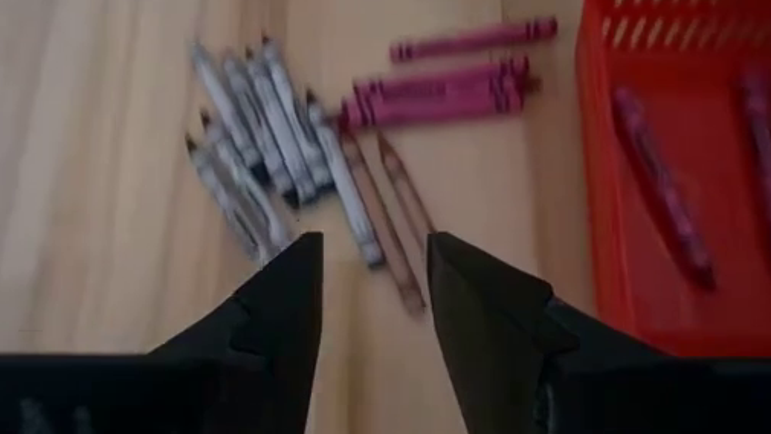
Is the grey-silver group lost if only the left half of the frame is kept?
no
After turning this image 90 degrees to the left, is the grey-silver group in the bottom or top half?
bottom
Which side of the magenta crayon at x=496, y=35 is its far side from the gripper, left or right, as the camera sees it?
right
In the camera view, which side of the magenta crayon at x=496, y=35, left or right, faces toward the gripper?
left
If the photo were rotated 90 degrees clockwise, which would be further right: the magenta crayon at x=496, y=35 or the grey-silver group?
the magenta crayon
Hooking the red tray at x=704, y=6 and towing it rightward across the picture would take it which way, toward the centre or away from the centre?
away from the centre
